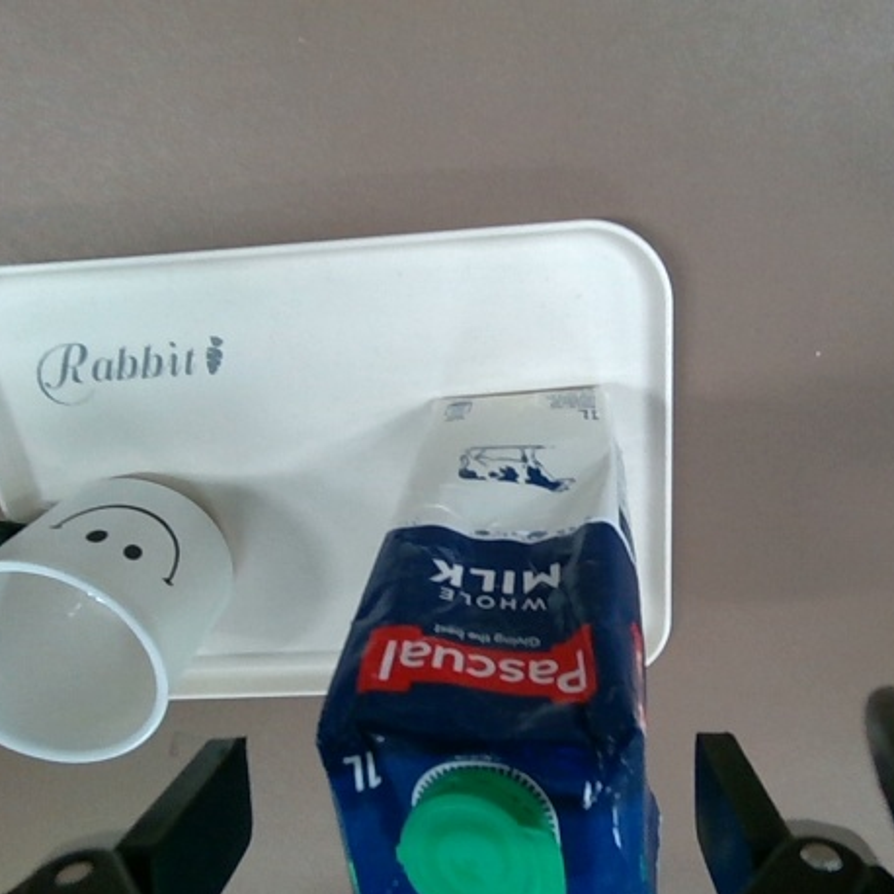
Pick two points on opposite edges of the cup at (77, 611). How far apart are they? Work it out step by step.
Actual size ≈ 9.4 cm
Edge pixels: (24, 528), (154, 730)
Size in pixels = sqrt((154 - 24)^2 + (730 - 528)^2) = 240 px
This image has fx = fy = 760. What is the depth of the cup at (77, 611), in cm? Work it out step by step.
Distance = focal length * actual size / size in pixels = 760 * 9.4 / 240 = 29.8 cm
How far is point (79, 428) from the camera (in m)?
0.337
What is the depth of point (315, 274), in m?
0.306
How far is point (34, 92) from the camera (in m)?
0.284
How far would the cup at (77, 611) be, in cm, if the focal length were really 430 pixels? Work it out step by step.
Distance = focal length * actual size / size in pixels = 430 * 9.4 / 240 = 16.8 cm
